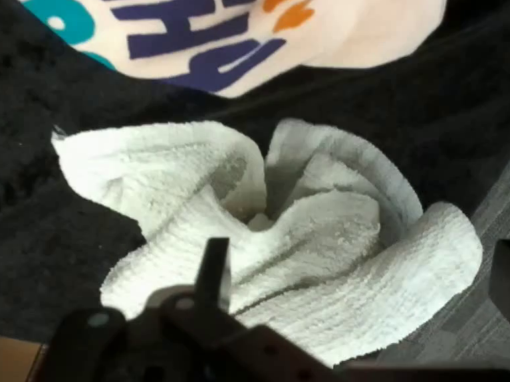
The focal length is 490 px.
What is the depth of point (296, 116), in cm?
23.4
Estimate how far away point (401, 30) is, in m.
0.185
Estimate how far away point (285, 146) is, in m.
0.234
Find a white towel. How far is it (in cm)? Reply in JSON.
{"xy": [296, 245], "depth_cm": 21.6}
